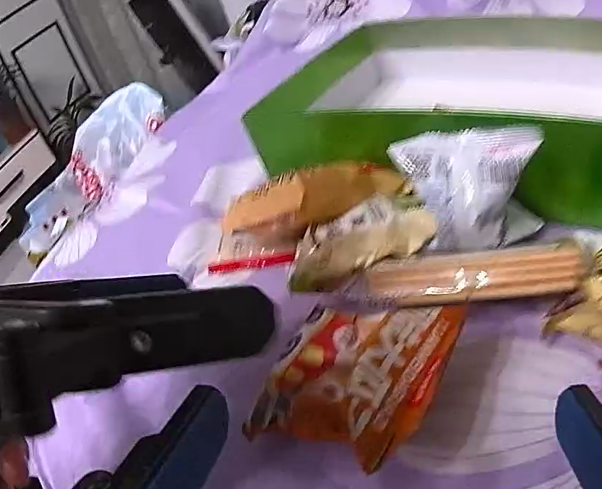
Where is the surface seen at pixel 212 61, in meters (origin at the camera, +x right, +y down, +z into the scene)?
(-0.330, -0.625, 1.431)

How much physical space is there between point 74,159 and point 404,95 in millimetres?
729

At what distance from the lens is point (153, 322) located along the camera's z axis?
0.09m

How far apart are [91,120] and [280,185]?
777 mm

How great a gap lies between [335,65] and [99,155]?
2.057 ft

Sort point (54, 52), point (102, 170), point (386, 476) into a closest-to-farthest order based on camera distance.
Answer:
1. point (386, 476)
2. point (102, 170)
3. point (54, 52)

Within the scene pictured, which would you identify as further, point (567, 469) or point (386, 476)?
point (386, 476)

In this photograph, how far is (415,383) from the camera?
0.476ft

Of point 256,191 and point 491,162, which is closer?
point 491,162

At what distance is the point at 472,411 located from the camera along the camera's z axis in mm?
168

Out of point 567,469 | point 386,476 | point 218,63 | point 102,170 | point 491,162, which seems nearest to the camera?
point 567,469

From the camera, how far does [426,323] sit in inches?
6.28

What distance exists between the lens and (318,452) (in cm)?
18.3

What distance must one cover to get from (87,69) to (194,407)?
2622 mm

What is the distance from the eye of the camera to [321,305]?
0.24 meters

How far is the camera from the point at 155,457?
0.08m

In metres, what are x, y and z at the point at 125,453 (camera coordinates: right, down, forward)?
(-0.104, 0.112, 0.215)

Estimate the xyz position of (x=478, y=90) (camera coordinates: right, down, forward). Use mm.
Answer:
(158, -146, 371)

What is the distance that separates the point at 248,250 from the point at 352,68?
0.721 ft

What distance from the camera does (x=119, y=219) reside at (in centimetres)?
43.6

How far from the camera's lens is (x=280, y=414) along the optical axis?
17.4 centimetres

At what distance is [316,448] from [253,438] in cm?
2.9

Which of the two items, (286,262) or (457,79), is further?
(457,79)
